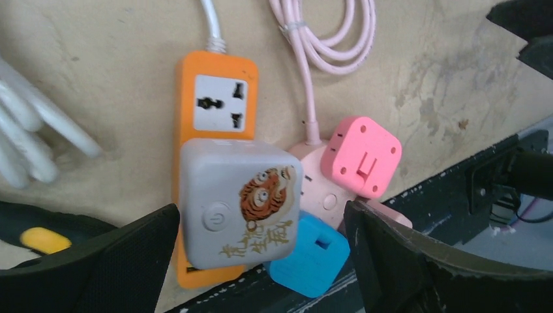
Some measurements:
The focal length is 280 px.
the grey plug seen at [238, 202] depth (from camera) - 12.8 centimetres
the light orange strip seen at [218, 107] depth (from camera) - 17.7 centimetres
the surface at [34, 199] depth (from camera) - 16.8 centimetres
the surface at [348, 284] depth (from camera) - 30.2 centimetres
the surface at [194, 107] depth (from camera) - 17.0 centimetres
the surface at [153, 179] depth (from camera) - 19.7 centimetres
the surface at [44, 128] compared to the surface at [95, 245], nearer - the surface at [95, 245]
